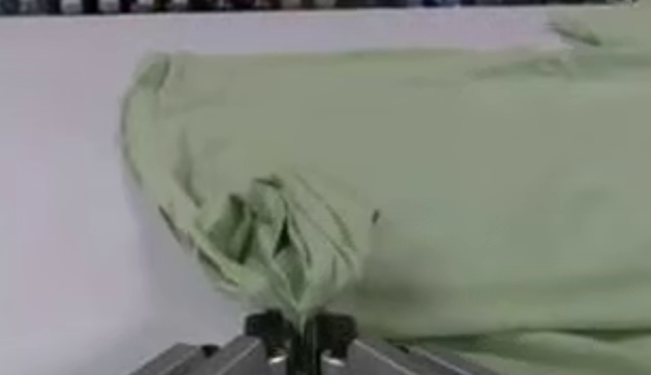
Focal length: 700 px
Give the pixel coordinates of the shirt.
(596, 203)
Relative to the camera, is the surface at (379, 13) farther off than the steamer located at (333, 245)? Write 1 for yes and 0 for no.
I don't see the steamer anywhere in the frame.
Measure the surface at (486, 28) to the surface at (535, 216), straight line. Roughly is fine.
It comes to 26 centimeters.
Estimate the distance from the camera to the surface at (128, 318). Roughly is fine.
I'd estimate 27 centimeters.
